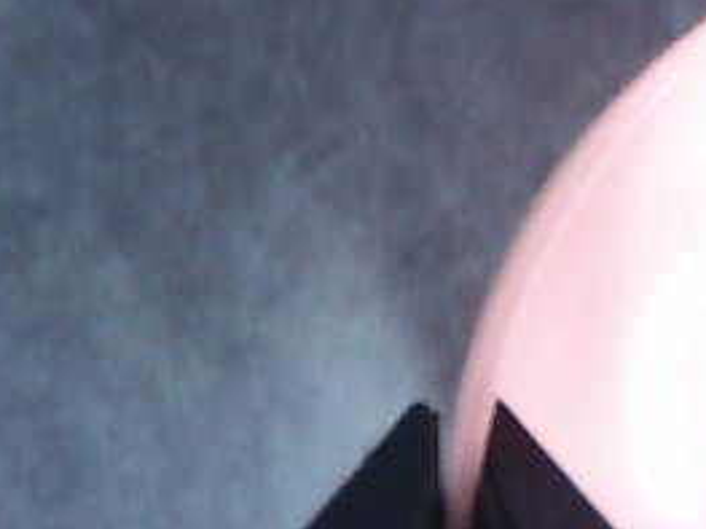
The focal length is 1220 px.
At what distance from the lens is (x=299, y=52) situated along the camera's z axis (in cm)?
16.3

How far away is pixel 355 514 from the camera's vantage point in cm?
10.0

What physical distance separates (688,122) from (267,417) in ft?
0.223

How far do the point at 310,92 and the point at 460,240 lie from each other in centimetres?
2.9

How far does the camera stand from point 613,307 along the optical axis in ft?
0.514

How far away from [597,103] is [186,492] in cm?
7.6

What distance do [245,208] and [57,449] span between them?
0.039 meters

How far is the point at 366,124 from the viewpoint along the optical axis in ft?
0.539

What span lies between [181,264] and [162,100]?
0.022 meters

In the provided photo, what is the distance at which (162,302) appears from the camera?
0.164 m

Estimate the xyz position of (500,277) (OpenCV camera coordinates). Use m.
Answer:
(0.013, 0.001, 0.106)

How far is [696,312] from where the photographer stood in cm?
16.1

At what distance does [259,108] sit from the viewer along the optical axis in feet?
0.536

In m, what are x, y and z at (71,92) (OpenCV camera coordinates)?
(-0.037, -0.023, 0.161)

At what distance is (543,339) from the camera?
0.138 meters

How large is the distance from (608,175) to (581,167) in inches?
1.17

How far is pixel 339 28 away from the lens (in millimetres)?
163

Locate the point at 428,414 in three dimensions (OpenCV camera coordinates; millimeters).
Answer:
(7, 15, 121)
